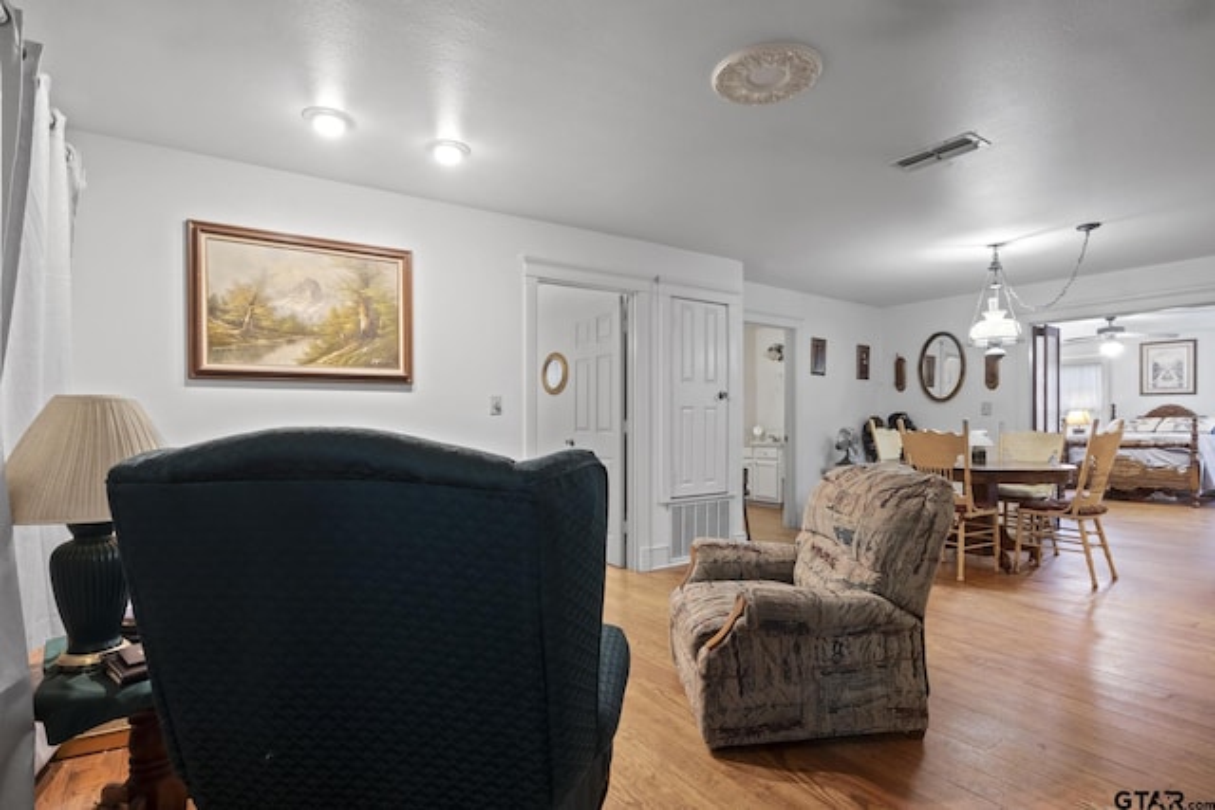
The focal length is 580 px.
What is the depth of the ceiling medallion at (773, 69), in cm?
202.0
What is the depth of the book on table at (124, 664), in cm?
132.2
